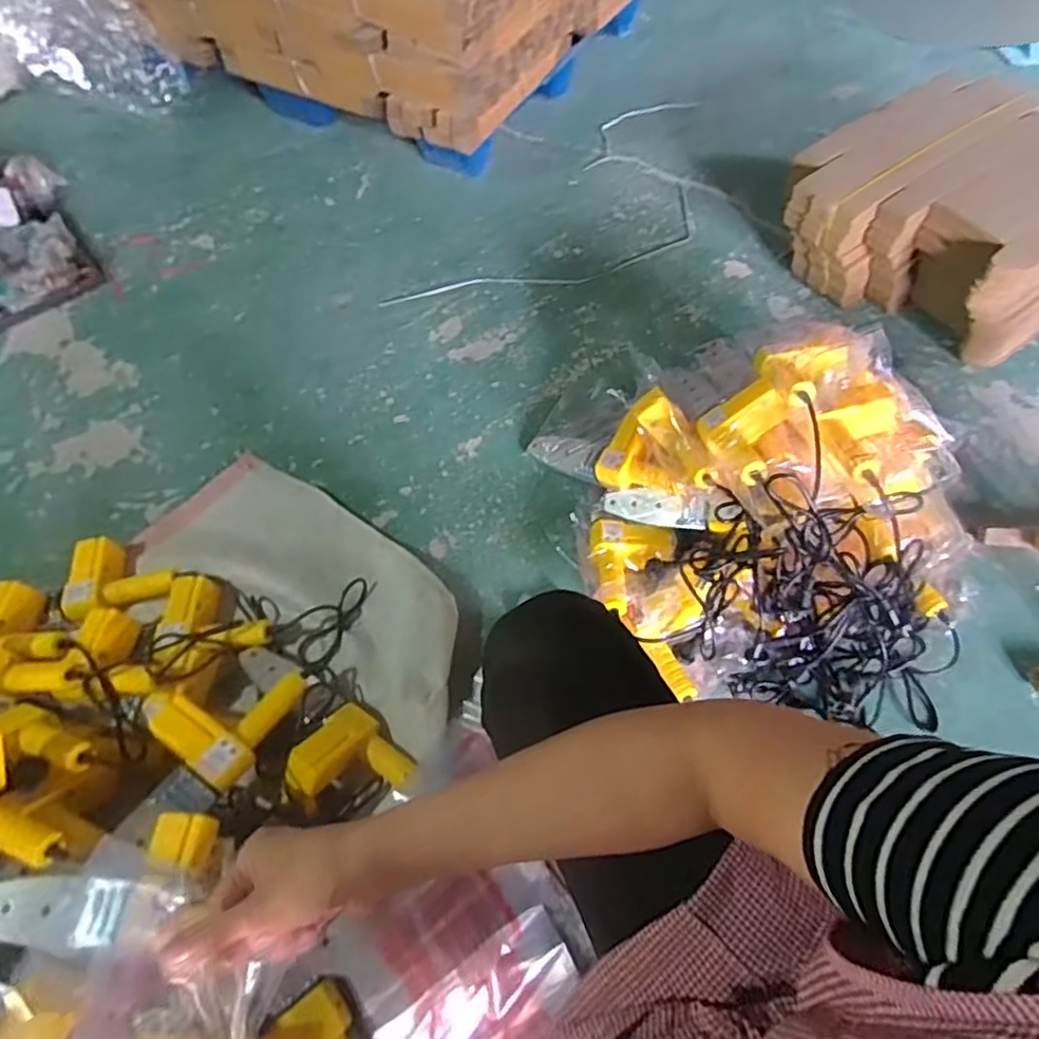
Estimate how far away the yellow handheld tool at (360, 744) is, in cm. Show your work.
Edges: (291, 797), (378, 720)
Real size parallel to the image plane ≈ 14.2 cm
Size in pixels = √((378 − 291)² + (797 − 720)²) = 116 px
Focal length ≈ 670 px
Distance from the camera = focal length × real size ÷ size in pixels = 670 × 14.2 ÷ 116 = 82.0 cm
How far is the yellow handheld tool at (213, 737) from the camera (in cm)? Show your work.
Edges: (141, 712), (307, 688)
Real size parallel to the image plane ≈ 20.5 cm
Size in pixels = √((307 − 141)² + (712 − 688)²) = 168 px
Distance from the camera = focal length × real size ÷ size in pixels = 670 × 20.5 ÷ 168 = 81.8 cm
